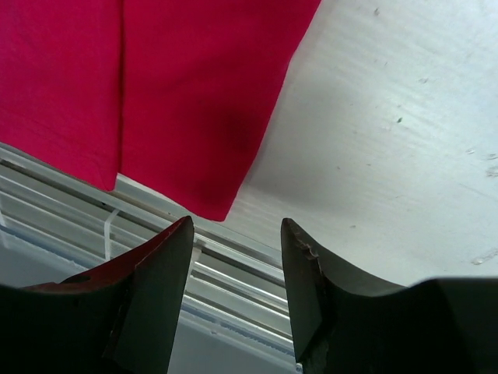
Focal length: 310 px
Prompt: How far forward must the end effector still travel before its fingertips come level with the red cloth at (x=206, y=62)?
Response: ~42mm.

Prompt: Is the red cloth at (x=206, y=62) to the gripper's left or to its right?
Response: Left.

